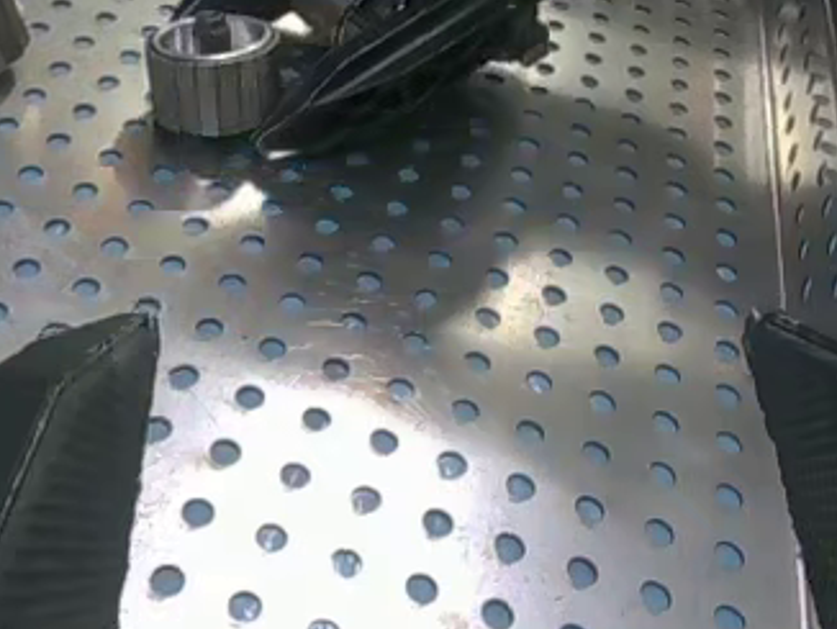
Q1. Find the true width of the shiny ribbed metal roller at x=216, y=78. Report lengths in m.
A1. ~0.033 meters

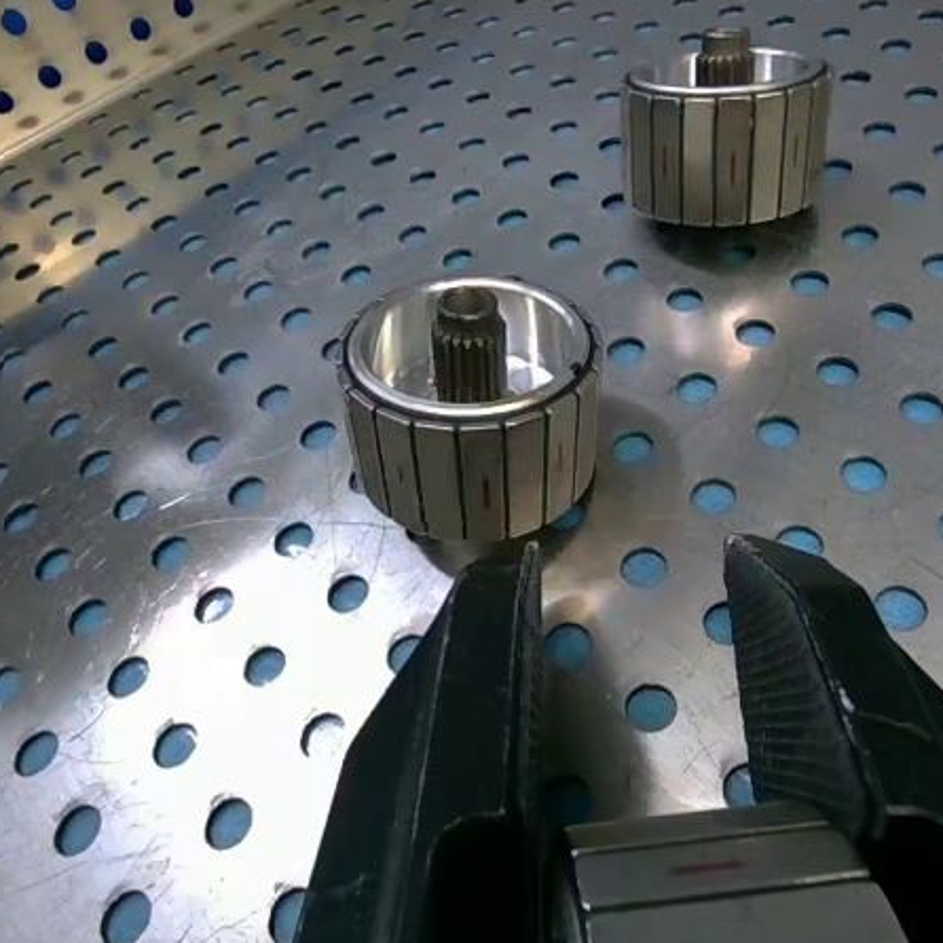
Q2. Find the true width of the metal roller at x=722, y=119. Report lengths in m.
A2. ~0.036 meters

